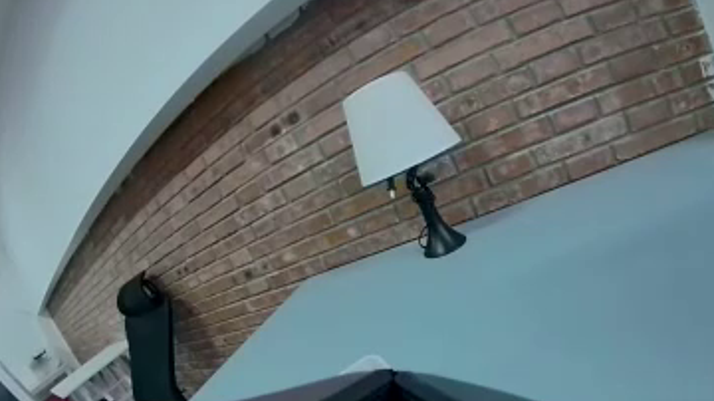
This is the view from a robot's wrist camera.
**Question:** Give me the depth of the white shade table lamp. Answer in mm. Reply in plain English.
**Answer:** Estimated at 506 mm.

